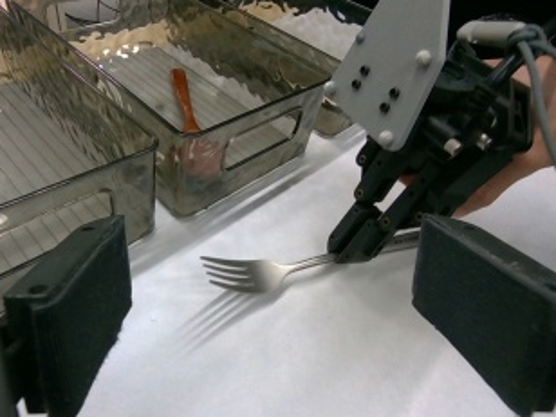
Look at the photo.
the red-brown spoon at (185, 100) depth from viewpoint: 37.1 centimetres
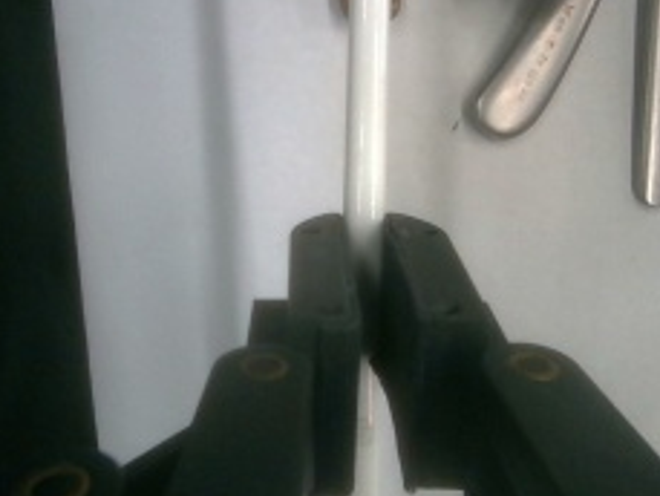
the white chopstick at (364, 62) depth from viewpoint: 8.2 centimetres
